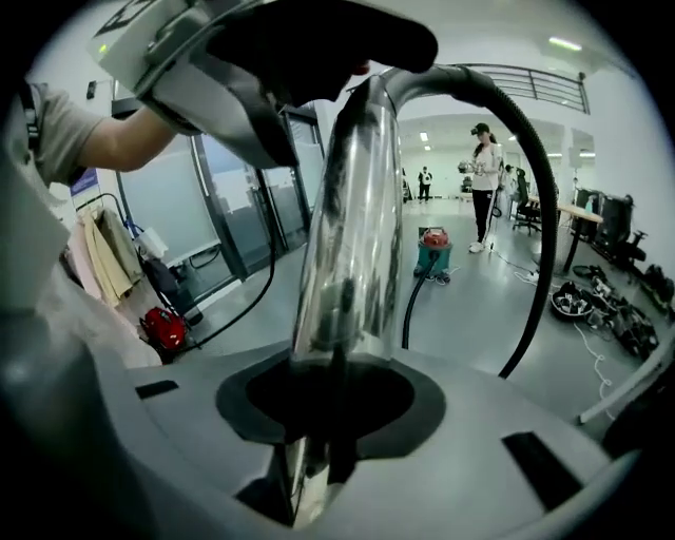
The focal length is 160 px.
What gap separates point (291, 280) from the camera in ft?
6.377

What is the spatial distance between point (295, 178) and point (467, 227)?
3396 mm

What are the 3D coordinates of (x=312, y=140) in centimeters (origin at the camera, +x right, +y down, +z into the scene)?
(-43.5, -272.6, 300.0)

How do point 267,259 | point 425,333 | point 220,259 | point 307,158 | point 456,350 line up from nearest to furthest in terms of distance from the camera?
point 456,350
point 425,333
point 220,259
point 267,259
point 307,158

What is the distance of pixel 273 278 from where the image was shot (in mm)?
2045

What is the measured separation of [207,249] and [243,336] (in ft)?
4.238

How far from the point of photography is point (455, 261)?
1604 millimetres

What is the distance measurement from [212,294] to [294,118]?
11.262 ft

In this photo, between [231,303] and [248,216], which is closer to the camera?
[231,303]

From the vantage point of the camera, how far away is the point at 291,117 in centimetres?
237.5

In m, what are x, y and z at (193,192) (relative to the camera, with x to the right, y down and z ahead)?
(-1.685, -0.868, 1.470)

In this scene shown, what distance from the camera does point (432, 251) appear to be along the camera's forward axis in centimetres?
130.4

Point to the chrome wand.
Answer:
(348, 233)

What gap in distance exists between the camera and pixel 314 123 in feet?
9.411

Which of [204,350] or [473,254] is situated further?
[473,254]

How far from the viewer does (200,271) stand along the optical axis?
171.2 cm

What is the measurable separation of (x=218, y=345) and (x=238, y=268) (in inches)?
46.06

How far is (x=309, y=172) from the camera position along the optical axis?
119.20 inches
